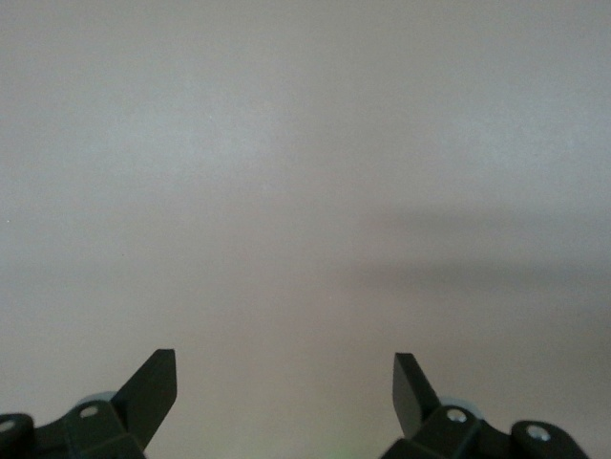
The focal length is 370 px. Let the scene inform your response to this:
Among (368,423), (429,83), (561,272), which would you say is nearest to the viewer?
(429,83)

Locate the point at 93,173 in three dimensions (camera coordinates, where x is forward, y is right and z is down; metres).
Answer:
(0.599, -0.351, -0.098)

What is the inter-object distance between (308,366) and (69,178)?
50.9cm

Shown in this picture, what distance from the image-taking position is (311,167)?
589 millimetres

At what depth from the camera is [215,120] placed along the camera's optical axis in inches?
22.88

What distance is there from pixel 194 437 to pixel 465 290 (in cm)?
54.9

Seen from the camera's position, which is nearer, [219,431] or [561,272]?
[561,272]

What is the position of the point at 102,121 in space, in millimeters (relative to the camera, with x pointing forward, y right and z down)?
(585, -328, -178)

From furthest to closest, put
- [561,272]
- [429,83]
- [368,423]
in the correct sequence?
1. [368,423]
2. [561,272]
3. [429,83]

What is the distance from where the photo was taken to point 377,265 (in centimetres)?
61.2

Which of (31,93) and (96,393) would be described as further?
(96,393)

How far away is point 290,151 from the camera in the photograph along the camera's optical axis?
0.586 metres

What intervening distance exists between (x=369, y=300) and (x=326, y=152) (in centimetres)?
25.5

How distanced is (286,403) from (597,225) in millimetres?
598

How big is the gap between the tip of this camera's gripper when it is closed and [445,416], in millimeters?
77

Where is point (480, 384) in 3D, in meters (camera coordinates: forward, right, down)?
(0.639, 0.300, 0.263)

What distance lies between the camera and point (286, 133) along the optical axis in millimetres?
582

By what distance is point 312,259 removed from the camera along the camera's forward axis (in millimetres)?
613

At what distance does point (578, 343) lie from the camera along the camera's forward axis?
2.043ft

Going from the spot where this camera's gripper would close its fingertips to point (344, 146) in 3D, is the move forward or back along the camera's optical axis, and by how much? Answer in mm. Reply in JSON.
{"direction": "forward", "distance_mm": 419}

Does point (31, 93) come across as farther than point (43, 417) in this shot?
No

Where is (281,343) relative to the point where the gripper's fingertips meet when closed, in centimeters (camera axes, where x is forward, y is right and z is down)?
(47.3, -3.7, 12.7)

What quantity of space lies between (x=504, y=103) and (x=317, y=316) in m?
0.451

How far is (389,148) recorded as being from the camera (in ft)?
1.909

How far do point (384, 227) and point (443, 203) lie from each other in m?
0.102

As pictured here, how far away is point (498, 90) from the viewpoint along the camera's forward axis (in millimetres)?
564

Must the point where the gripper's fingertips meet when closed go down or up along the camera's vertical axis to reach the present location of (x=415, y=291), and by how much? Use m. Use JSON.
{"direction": "down", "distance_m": 0.034}
